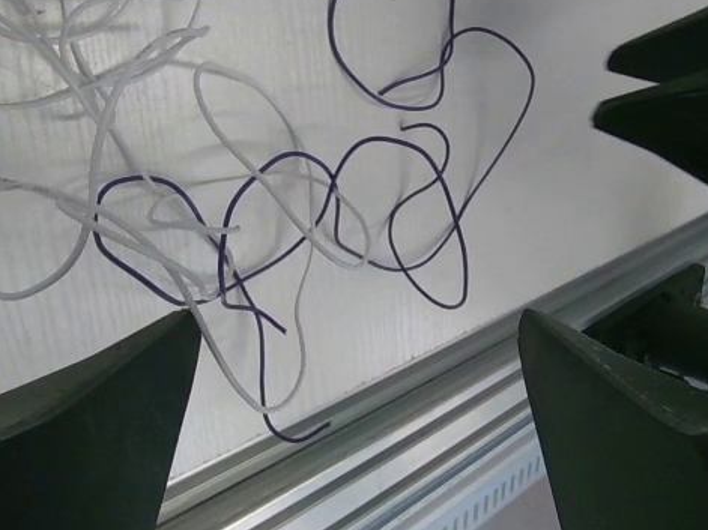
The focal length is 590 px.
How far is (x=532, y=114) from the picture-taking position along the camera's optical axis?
0.348 meters

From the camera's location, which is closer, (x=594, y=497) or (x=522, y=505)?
(x=594, y=497)

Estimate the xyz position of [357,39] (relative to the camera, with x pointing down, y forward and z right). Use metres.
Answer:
(-0.098, 0.254, 0.001)

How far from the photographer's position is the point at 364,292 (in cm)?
30.0

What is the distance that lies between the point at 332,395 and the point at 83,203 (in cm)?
15.9

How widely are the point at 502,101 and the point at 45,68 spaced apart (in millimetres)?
232

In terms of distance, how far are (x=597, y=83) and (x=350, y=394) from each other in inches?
10.12

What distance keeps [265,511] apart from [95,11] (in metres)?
0.234

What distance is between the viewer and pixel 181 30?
20.6 cm

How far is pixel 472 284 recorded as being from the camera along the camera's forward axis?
35.6 cm

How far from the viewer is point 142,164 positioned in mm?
211

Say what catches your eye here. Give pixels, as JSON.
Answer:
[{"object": "whitish strand", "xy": [74, 78]}, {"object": "dark purple strand", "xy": [402, 140]}]

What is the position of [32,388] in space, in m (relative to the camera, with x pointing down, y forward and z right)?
(0.019, 0.093, -0.051)

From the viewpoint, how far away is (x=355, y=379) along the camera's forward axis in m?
0.313

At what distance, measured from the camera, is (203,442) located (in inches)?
10.32

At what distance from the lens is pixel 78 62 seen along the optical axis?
0.619ft

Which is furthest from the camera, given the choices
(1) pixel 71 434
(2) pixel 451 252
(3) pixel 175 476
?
(2) pixel 451 252

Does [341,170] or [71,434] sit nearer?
[71,434]
